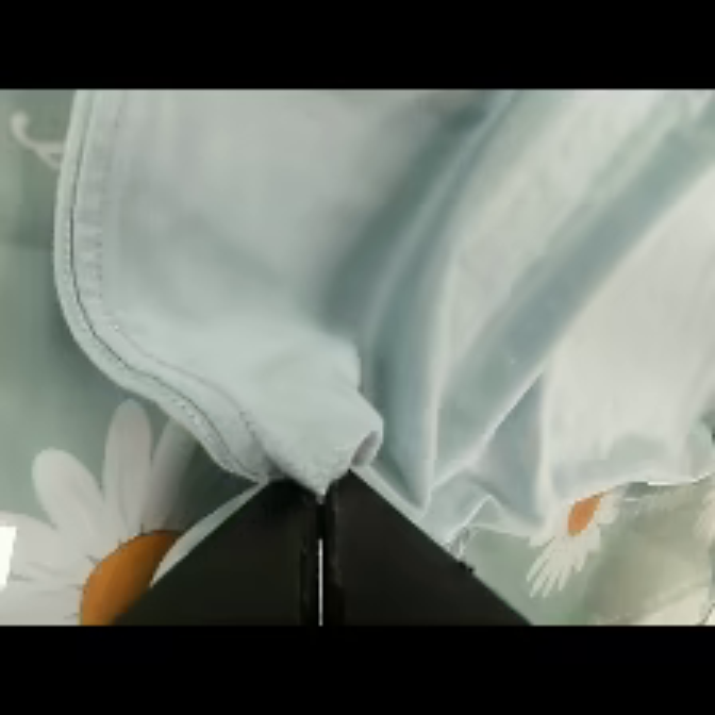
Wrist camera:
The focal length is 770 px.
[INFO] lens-to-spot at column 94, row 582 distance: 21cm
[INFO] the spot at column 100, row 177 distance from viewpoint: 17cm
[INFO] shallower of the spot at column 697, row 569 and the spot at column 52, row 142: the spot at column 52, row 142
[INFO] closer: the spot at column 355, row 199 or the spot at column 100, row 132: the spot at column 100, row 132
[INFO] camera-to-spot at column 199, row 186 distance: 19cm
[INFO] distance from the spot at column 52, row 142 to the spot at column 100, row 132: 1cm
